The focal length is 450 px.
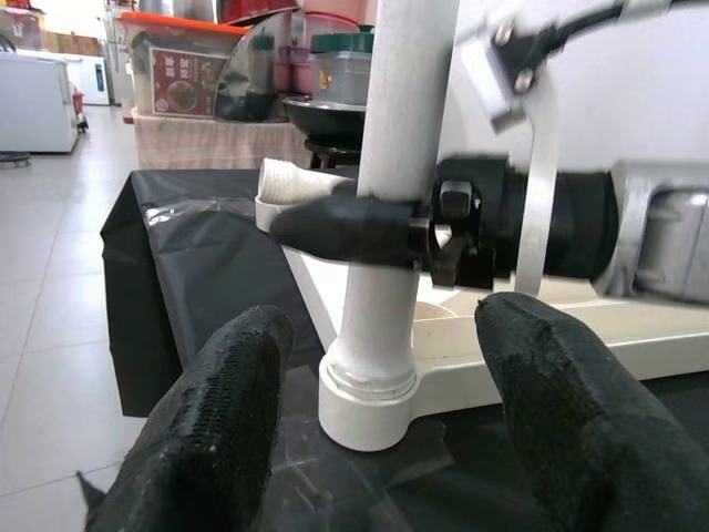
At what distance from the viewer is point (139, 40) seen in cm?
125.9

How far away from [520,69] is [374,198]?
0.250 ft

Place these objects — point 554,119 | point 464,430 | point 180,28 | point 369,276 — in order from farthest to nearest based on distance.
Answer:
point 180,28
point 464,430
point 369,276
point 554,119

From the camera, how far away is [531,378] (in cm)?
7.4

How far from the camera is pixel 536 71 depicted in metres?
0.171

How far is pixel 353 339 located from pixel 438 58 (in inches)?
5.49

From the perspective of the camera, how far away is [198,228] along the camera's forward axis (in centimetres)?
51.8

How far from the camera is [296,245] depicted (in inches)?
8.18

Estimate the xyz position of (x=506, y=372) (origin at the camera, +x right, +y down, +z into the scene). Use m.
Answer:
(0.027, 0.020, 0.083)

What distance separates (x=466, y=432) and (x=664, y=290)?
147mm

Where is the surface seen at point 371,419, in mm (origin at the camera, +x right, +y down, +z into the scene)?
(7, 83, 240)

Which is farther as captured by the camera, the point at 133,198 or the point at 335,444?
the point at 133,198

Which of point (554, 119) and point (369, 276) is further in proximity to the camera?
point (369, 276)

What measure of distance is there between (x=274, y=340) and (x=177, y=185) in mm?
654

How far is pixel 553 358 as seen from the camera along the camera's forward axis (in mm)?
71

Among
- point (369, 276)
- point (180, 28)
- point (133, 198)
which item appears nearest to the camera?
point (369, 276)

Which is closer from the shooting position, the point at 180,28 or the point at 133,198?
the point at 133,198

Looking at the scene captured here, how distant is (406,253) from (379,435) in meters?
0.109

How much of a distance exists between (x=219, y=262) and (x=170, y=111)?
3.558 feet

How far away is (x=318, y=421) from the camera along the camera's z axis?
266mm

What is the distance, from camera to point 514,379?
0.080 m

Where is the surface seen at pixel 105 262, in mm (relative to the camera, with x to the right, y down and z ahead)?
(-446, -4, 788)

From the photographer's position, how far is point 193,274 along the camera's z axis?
42.4 centimetres
